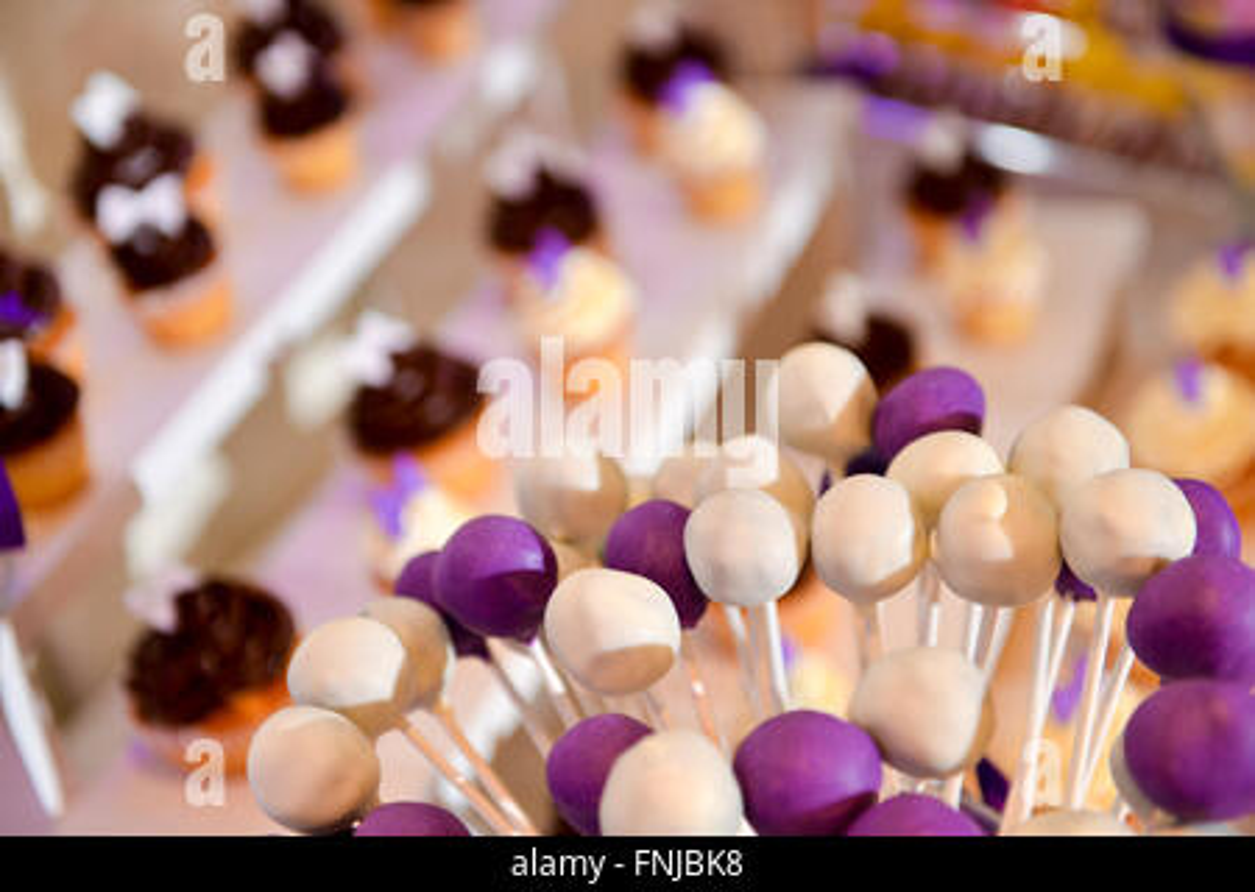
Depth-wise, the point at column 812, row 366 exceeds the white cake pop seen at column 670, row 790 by 130 mm.
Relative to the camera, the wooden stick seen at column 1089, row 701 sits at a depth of 663 mm.
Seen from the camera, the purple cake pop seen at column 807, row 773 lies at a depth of 589 mm.
